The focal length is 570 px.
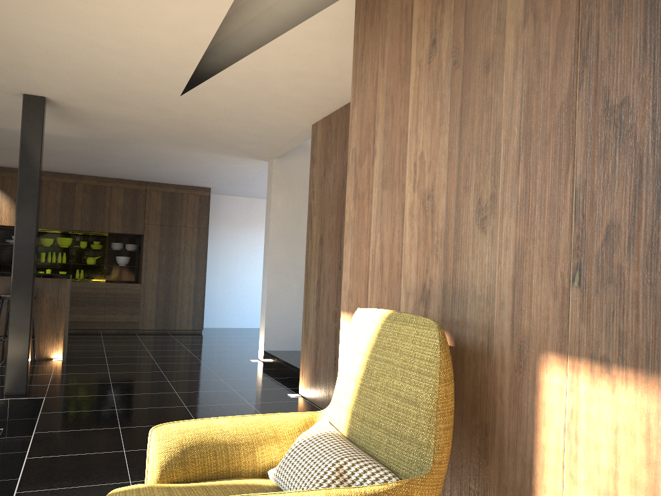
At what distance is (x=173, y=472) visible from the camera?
1906mm

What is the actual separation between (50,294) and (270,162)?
10.6ft

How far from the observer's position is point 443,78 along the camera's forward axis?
7.03ft

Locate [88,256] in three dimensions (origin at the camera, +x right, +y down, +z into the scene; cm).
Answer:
(-432, 2, 1021)

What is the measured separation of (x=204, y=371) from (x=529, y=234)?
557 cm

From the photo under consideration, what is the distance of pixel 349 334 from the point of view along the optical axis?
217 cm

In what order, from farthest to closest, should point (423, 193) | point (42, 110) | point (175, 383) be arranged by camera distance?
point (175, 383) → point (42, 110) → point (423, 193)

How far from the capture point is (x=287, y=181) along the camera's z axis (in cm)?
768

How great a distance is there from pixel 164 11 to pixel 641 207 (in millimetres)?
2933

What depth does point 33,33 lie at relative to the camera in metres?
3.75

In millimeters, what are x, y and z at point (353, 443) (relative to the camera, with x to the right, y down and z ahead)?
(75, 616, 1882)

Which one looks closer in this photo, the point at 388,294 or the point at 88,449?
the point at 388,294

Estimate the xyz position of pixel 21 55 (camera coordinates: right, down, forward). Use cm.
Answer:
(-226, -146, 418)

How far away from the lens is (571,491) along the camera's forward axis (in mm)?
1488

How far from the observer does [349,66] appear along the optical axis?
4090 millimetres

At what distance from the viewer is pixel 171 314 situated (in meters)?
10.4

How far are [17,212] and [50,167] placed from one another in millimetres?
4559

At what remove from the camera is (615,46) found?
56.6 inches

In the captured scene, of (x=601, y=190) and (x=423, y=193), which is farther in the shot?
(x=423, y=193)

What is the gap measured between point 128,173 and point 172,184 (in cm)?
108

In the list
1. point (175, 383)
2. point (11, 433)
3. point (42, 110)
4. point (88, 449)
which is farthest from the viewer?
point (175, 383)

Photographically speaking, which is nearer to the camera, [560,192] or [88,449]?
[560,192]

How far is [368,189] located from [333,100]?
2.45 m
